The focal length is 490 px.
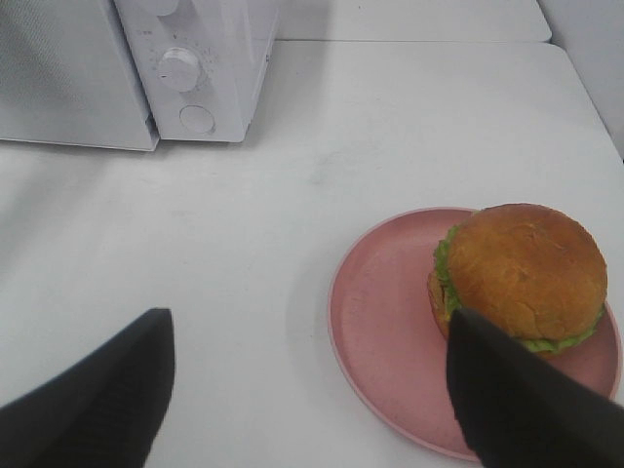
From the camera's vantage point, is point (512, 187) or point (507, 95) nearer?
point (512, 187)

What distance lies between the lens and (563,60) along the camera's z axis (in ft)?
2.110

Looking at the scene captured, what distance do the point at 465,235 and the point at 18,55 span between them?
1.460 ft

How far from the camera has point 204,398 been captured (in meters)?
0.358

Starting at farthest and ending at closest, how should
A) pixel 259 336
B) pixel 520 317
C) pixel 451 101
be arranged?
pixel 451 101 > pixel 259 336 > pixel 520 317

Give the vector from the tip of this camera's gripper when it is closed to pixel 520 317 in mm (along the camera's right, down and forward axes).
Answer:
(130, 33, 186)

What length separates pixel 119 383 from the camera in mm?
86

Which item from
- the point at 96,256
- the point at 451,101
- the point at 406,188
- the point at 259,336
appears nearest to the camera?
the point at 259,336

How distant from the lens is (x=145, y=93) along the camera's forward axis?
49.0 centimetres

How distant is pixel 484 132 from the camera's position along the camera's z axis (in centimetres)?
55.2

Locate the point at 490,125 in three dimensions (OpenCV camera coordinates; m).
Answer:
(0.204, -0.103, 0.560)

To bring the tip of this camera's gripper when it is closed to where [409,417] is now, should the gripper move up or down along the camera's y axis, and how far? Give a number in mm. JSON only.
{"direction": "down", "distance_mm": 108}

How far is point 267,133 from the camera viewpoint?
563 millimetres

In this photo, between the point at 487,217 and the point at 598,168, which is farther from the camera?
the point at 598,168

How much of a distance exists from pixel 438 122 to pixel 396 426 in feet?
1.183

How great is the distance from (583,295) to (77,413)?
0.301 meters

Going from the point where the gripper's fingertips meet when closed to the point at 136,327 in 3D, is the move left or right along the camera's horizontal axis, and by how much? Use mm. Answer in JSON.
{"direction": "left", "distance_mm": 37}

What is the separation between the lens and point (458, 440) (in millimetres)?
325

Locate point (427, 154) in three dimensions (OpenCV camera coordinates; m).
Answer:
(0.125, -0.066, 0.529)

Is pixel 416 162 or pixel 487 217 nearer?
pixel 487 217

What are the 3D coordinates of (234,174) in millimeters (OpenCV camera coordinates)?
(-83, -44, 518)

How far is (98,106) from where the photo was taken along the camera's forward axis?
0.511 m

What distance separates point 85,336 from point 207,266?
0.111 m

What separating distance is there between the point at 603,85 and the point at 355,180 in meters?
0.320

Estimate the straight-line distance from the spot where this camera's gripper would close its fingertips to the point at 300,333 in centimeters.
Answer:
27.6

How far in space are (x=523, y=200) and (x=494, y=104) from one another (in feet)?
0.517

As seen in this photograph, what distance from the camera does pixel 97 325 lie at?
0.401 metres
